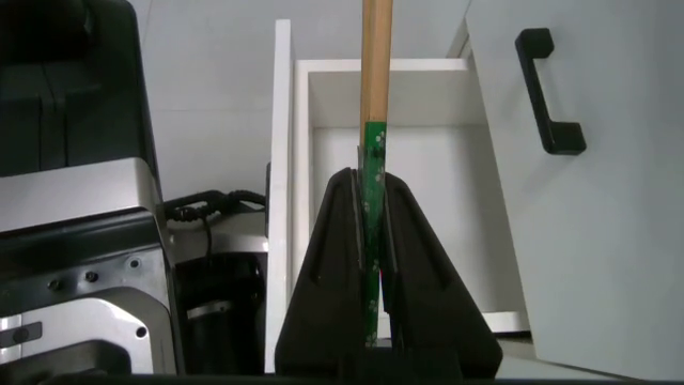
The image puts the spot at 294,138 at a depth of 392 millimetres.
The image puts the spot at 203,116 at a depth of 1020 millimetres.
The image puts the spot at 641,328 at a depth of 175 millimetres.
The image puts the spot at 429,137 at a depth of 529 millimetres.
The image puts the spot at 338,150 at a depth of 543 millimetres.
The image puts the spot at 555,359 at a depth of 233 millimetres.
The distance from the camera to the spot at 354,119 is 522 millimetres.
